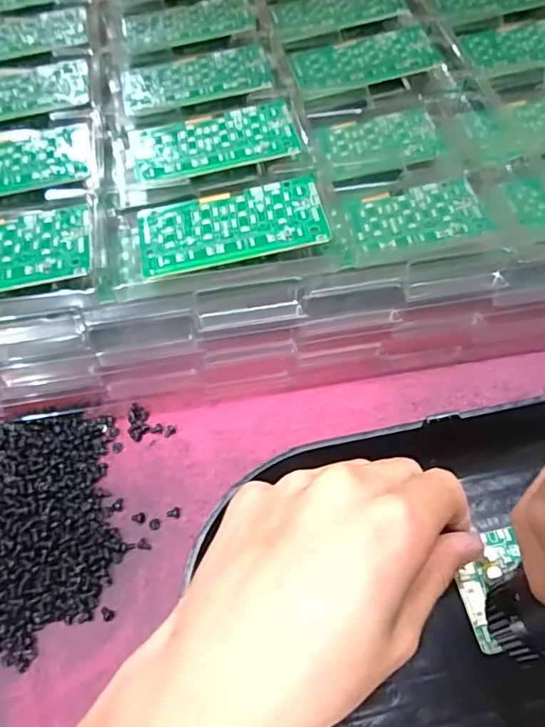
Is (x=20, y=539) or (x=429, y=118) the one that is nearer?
(x=20, y=539)

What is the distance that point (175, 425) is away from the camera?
12.03 inches

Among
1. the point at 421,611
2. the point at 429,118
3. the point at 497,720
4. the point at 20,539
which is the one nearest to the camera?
the point at 421,611

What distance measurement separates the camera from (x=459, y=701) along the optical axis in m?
0.23

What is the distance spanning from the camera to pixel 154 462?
0.971 feet

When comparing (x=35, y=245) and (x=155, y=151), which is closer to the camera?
(x=35, y=245)

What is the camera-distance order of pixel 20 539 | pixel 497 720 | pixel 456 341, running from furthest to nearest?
pixel 456 341 > pixel 20 539 > pixel 497 720

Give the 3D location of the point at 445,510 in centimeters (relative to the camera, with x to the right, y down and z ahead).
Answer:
(6.0, 5.1, 19.9)

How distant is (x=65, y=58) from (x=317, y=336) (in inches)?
9.99

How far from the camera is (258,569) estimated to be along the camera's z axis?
0.19 metres

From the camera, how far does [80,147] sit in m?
0.32

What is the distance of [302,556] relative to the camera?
0.18 meters

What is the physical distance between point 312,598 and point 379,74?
331mm

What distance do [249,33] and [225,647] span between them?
379 millimetres

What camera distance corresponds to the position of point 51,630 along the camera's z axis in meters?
0.25

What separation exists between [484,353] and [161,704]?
9.53 inches

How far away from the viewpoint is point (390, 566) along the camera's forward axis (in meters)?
0.18

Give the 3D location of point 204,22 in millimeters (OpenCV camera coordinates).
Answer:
(-48, -240, 403)

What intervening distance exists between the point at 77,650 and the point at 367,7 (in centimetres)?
44.3

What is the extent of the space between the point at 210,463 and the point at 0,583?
108mm

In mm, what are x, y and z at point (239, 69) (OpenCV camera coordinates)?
(-21, -188, 367)

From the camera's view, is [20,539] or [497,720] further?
[20,539]

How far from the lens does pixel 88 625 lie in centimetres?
25.4
